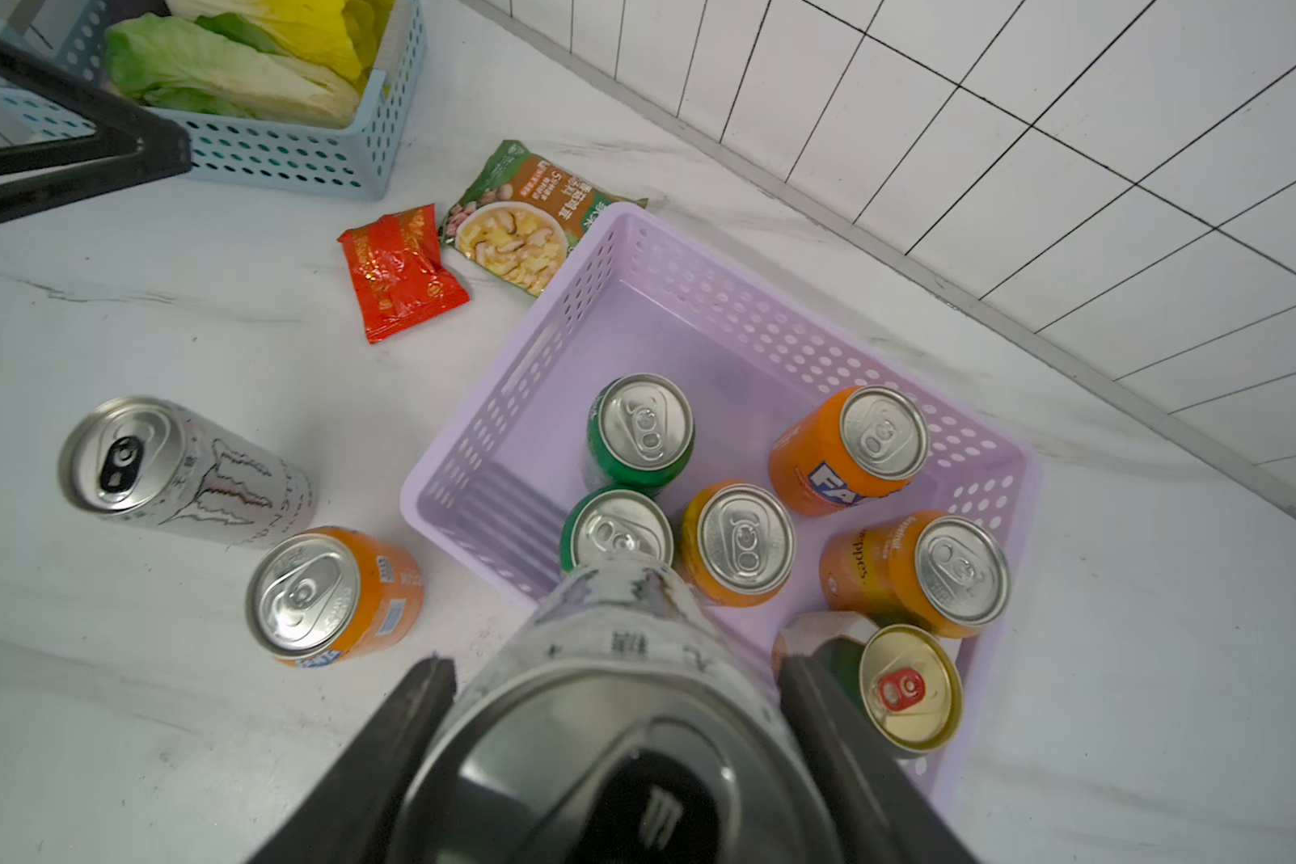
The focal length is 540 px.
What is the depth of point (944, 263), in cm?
51.5
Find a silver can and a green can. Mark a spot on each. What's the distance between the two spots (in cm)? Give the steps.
Silver can: at (154, 468), depth ≈ 25.0 cm
Green can: at (639, 414), depth ≈ 31.8 cm
Difference in the image plane ≈ 22.7 cm
Depth difference = 31.8 - 25.0 = 6.8 cm
Total distance = √(difference in the image plane² + depth difference²) = √(22.7² + 6.8²) = 23.7 cm
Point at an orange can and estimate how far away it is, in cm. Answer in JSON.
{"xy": [850, 454], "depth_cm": 31.6}
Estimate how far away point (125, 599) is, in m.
0.36
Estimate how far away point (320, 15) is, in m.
0.41
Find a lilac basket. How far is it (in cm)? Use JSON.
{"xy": [645, 306], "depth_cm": 47.1}
